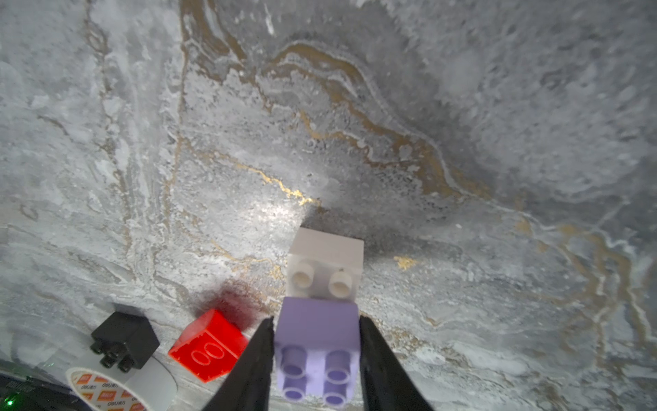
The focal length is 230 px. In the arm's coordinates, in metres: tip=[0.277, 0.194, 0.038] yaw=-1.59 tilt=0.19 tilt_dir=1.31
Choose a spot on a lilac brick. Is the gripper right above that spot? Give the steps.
Lilac brick: at (316, 349)
Where the gripper would land: (320, 332)
Offset right in the picture ≈ 0.001 m
Offset up in the picture ≈ 0.009 m (measured parallel to the ground, though from here the point appears below the landing spot)
Picture right, in the arm's axes = (cos(yaw), sin(yaw)) = (cos(-1.59), sin(-1.59)) = (-0.019, -1.000)
Picture up, in the arm's axes = (-sin(yaw), cos(yaw)) = (1.000, -0.019)
Move = offset right · picture right + offset up · picture up = 0.001 · (-0.019, -1.000) + 0.009 · (1.000, -0.019) = (0.009, -0.001) m
New position = tip + move = (0.277, 0.194) + (0.009, -0.001) = (0.286, 0.193) m
Length of the move = √(0.009² + (-0.001)²) = 0.009 m
Lined up (within 0.02 m)? 0.009 < 0.02, so yes
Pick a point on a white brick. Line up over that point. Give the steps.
White brick: at (324, 260)
Where the gripper would land: (320, 332)
Offset right in the picture ≈ 0.000 m
Offset up in the picture ≈ 0.026 m
Picture right, in the arm's axes = (cos(yaw), sin(yaw)) = (cos(-1.59), sin(-1.59)) = (-0.019, -1.000)
Picture up, in the arm's axes = (-sin(yaw), cos(yaw)) = (1.000, -0.019)
Move = offset right · picture right + offset up · picture up = 0.000 · (-0.019, -1.000) + 0.026 · (1.000, -0.019) = (0.026, 0.000) m
New position = tip + move = (0.277, 0.194) + (0.026, 0.000) = (0.303, 0.194) m
Length of the move = √(0.026² + 0.000²) = 0.026 m
Lined up before the move (within 0.02 m)? 0.026 ≥ 0.02, so no
